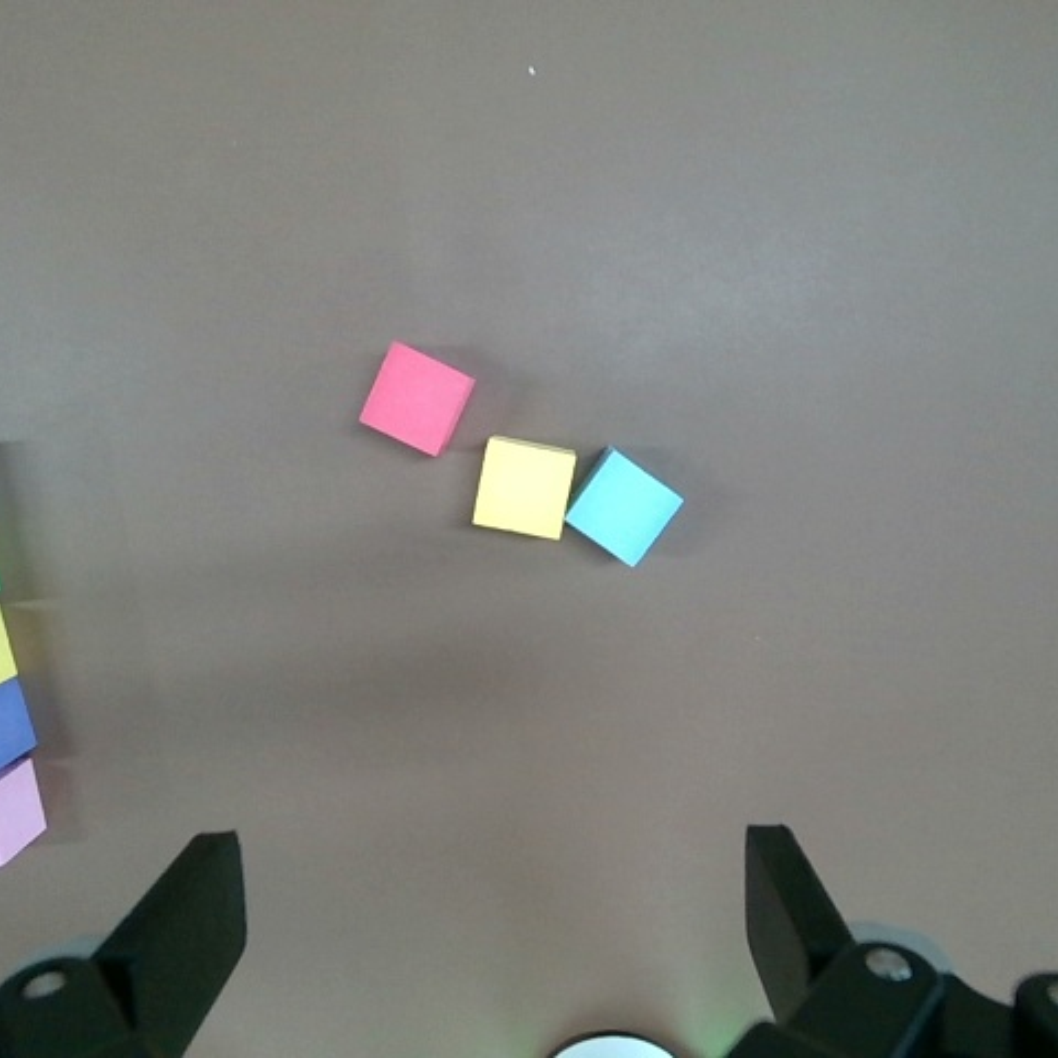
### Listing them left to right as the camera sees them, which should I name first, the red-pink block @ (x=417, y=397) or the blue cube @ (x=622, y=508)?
the red-pink block

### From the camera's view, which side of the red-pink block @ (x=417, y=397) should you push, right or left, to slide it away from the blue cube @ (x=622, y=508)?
right

